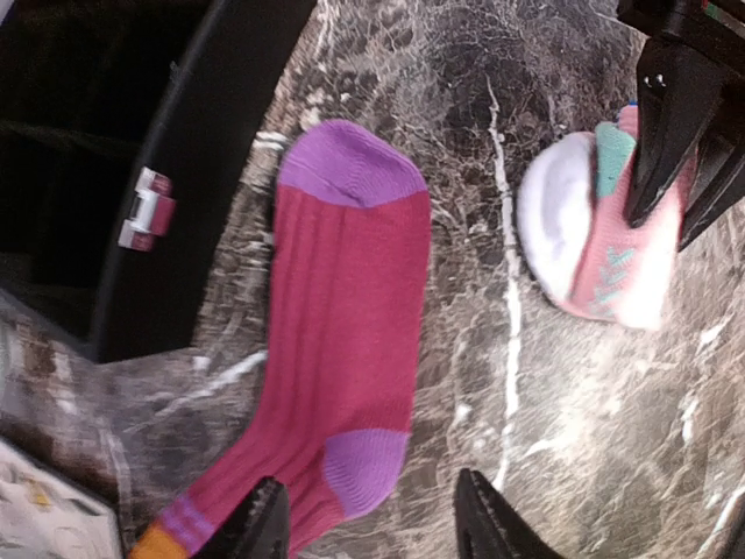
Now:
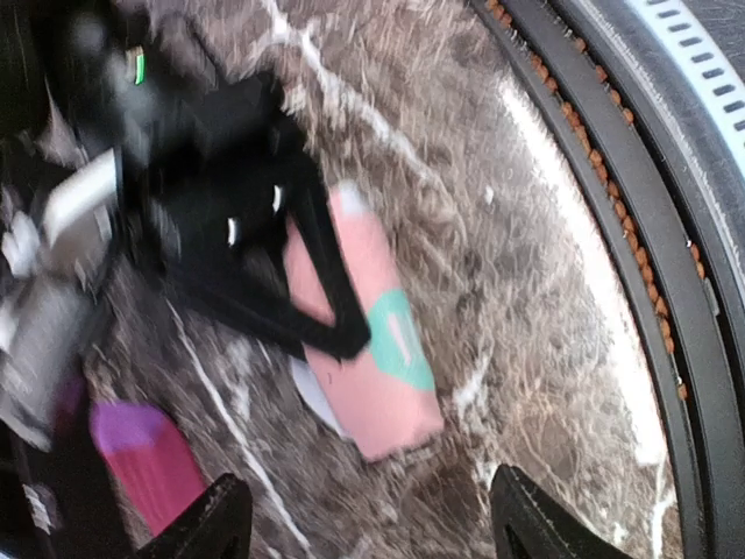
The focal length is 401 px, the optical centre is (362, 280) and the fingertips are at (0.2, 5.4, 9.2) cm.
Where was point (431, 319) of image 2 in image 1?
[714, 268]
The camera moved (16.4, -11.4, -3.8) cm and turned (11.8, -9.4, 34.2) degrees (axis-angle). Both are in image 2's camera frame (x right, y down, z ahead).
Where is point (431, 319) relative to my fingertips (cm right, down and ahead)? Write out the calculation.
Match in image 1: (714, 268)
Lens distortion: too large to triangulate
Depth by eye ~ 18.1 cm
Right of the camera = (x - centre x) * depth / focal length = (431 - 362) * 18.1 / 401 = 3.1 cm
Down from the camera = (y - centre y) * depth / focal length = (319 - 280) * 18.1 / 401 = 1.8 cm
Offset = (right, down, depth) - fingertips = (3.1, 1.8, 18.1) - (0.2, 5.4, 9.2) = (2.9, -3.6, 8.9) cm
Would closing now pinch that exact spot? no
